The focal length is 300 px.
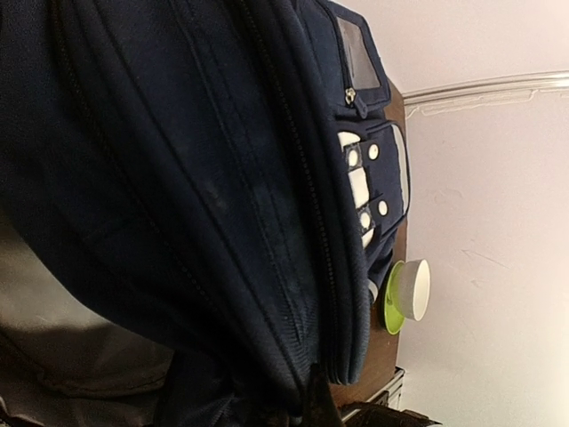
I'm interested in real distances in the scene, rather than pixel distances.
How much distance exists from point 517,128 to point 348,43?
585mm

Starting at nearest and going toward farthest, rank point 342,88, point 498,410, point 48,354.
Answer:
1. point 48,354
2. point 342,88
3. point 498,410

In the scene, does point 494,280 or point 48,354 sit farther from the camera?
point 494,280

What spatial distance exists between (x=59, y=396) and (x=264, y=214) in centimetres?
17.4

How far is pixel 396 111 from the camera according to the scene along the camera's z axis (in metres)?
0.649

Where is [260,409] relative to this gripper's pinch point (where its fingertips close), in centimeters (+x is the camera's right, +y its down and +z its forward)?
(-0.9, -0.5, -2.7)

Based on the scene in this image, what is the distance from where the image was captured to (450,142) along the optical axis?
678mm

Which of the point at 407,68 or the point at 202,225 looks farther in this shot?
the point at 407,68

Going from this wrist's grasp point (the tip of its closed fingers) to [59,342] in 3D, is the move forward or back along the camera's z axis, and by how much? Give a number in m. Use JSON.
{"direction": "forward", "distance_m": 0.037}

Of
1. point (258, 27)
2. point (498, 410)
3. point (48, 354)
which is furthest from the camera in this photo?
point (498, 410)

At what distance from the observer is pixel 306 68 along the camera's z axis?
0.256ft

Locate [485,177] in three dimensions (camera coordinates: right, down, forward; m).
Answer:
(0.466, -0.108, 0.611)

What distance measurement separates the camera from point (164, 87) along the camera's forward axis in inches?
2.75

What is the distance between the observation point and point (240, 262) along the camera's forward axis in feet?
0.263

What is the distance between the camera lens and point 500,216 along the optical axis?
579 millimetres

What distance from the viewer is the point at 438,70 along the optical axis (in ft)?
1.974

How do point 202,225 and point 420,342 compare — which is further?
point 420,342

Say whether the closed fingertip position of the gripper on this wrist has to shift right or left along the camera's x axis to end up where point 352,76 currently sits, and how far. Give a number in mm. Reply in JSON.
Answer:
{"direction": "right", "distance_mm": 56}

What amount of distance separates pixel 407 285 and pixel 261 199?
0.487 m

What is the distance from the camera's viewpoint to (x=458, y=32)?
1.515 feet

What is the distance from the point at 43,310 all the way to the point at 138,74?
0.473ft

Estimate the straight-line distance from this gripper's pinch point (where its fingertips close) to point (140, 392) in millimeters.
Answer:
139

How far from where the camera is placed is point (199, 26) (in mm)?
74

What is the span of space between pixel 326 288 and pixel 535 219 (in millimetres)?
689

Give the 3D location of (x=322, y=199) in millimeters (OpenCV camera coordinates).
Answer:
(9, -7, 85)

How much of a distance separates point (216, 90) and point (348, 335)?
89 mm

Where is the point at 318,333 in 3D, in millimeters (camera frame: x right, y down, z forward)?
(9, 38, 97)
